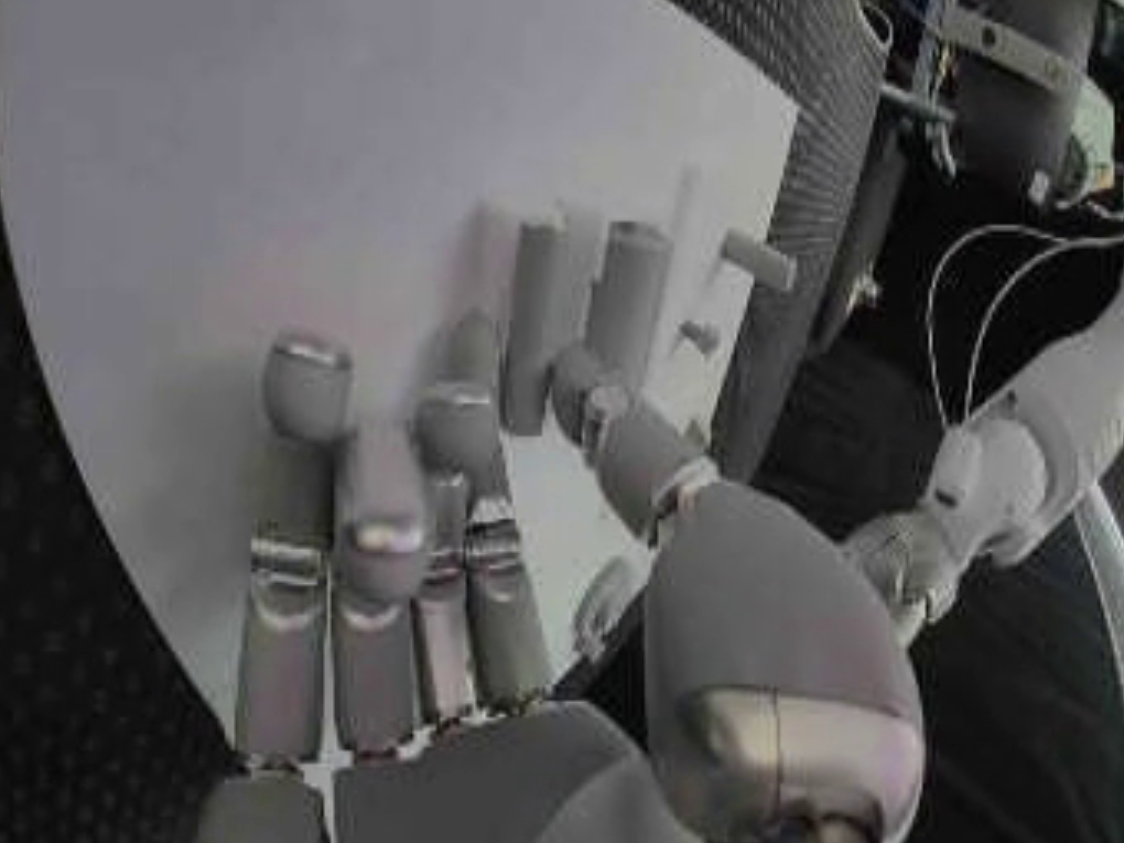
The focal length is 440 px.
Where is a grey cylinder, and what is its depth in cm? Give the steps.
Pixel: (626, 302)
Edge pixels: (592, 295), (659, 310)
Size in the image = sqrt((659 - 592)^2 + (310 - 295)^2) = 69 px
Physical size ≈ 2.3 cm
Distance from the camera = focal length * physical size / size in the image = 440 * 2.3 / 69 = 14.7 cm
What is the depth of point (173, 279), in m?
0.07
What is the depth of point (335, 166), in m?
0.08
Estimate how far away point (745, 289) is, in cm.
30.7
